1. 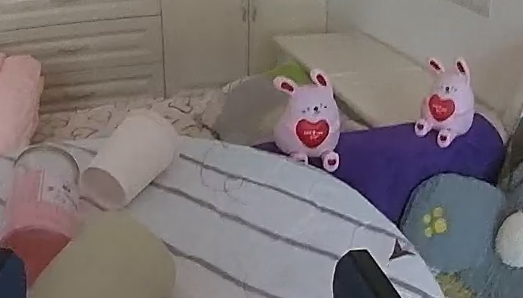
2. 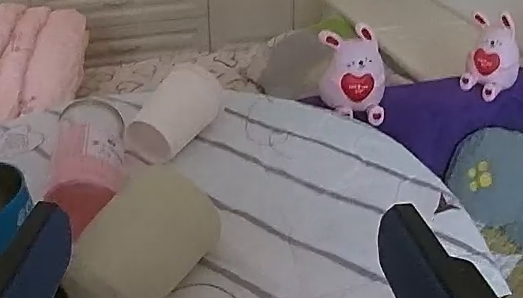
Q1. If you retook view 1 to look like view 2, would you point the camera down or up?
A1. down

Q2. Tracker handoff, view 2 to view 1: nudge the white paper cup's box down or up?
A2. down

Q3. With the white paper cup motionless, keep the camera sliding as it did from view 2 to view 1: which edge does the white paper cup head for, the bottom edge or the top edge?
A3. the bottom edge

